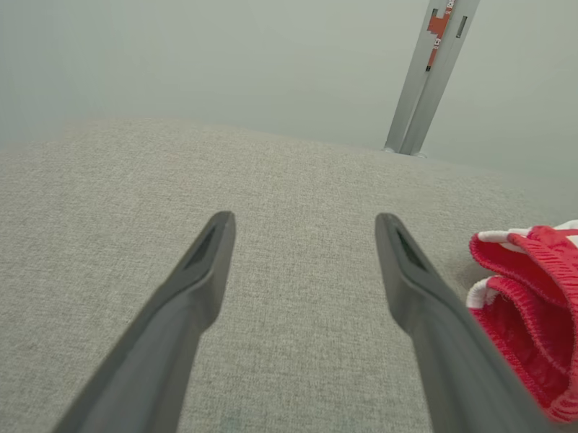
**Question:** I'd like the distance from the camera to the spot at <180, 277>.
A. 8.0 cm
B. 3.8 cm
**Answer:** A. 8.0 cm

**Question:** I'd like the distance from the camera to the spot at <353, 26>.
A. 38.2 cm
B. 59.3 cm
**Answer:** B. 59.3 cm

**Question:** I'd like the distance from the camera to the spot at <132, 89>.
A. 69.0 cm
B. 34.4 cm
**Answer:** A. 69.0 cm

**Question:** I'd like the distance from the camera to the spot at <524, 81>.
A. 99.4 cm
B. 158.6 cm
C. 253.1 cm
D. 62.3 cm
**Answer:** D. 62.3 cm

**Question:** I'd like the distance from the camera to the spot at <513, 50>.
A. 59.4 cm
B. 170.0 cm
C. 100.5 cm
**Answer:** A. 59.4 cm

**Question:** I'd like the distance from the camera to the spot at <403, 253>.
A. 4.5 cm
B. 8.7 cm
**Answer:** B. 8.7 cm

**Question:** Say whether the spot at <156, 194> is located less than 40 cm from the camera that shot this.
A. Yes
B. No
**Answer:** A. Yes

